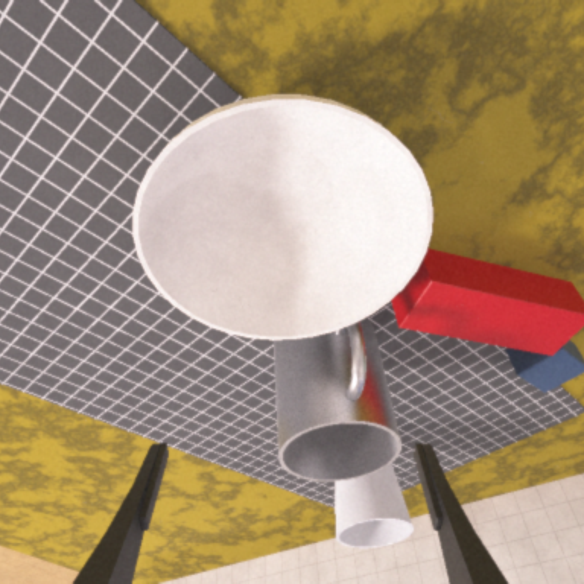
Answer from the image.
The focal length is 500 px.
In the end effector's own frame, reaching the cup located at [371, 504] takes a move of 3in right, 12in down and 8in forward.
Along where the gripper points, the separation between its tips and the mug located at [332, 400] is 6in.
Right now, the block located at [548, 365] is 15in from the gripper tips.
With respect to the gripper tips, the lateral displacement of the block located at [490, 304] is 6in right.
